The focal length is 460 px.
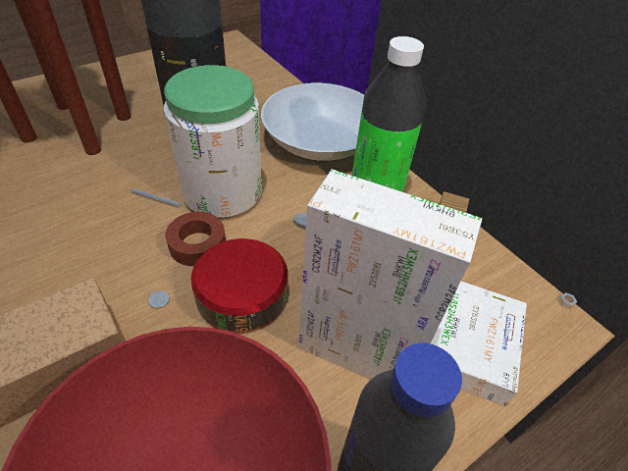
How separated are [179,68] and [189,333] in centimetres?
28.3

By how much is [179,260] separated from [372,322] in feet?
0.708

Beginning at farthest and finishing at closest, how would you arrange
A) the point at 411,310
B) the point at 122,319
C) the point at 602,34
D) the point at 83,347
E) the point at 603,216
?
1. the point at 603,216
2. the point at 602,34
3. the point at 122,319
4. the point at 83,347
5. the point at 411,310

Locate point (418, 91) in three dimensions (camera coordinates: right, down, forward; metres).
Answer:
(0.097, -0.133, 0.423)

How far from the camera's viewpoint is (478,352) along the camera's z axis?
1.217ft

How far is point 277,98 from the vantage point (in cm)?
59.4

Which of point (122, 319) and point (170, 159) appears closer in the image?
point (122, 319)

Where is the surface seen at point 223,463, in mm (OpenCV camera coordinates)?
(-65, 162, 326)

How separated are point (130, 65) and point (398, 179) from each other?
0.472 metres

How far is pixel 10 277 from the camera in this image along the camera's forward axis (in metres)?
0.427

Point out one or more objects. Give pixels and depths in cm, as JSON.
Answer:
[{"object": "box", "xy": [484, 340], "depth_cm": 37.8}, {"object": "can", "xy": [239, 285], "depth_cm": 39.3}, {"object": "coin", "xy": [158, 299], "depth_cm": 41.7}]

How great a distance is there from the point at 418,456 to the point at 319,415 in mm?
86

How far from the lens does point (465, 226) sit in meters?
0.262

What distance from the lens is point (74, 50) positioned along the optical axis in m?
2.477

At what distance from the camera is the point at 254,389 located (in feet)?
1.109

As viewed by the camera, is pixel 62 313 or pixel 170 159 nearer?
pixel 62 313

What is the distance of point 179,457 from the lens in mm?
327

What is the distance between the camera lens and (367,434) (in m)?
0.233
